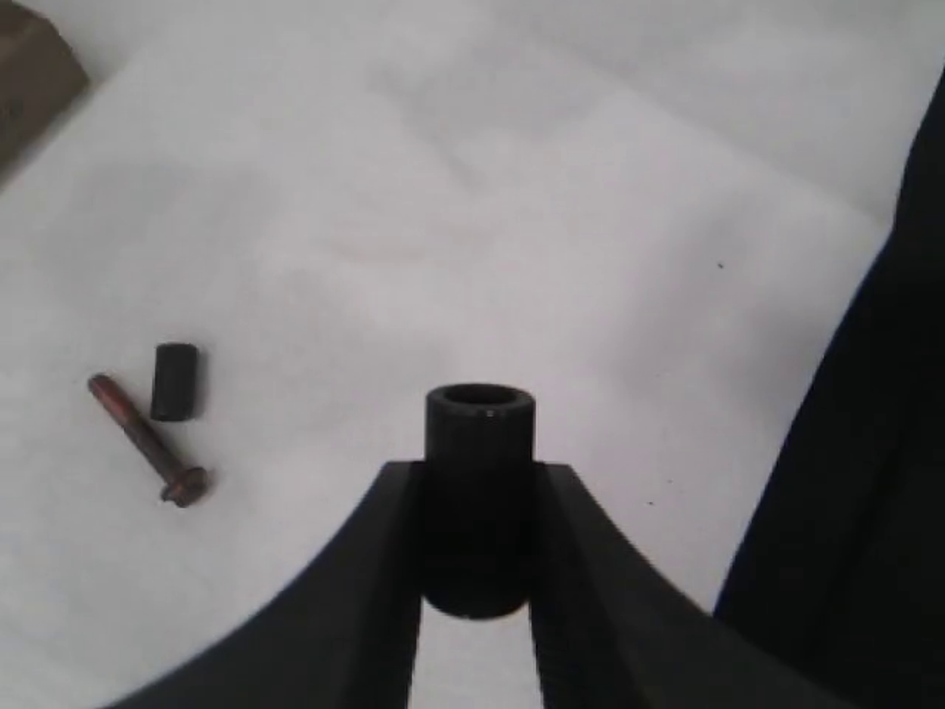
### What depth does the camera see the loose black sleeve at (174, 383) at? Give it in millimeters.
I'd estimate 321 millimeters.

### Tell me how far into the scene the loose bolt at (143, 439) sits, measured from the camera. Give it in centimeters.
The loose bolt at (143, 439) sits about 31.6 centimeters away.

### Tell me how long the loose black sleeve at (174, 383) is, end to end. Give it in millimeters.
I'd say 34 millimeters.

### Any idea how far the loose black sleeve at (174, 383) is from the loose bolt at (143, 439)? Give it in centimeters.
Around 2.7 centimeters.

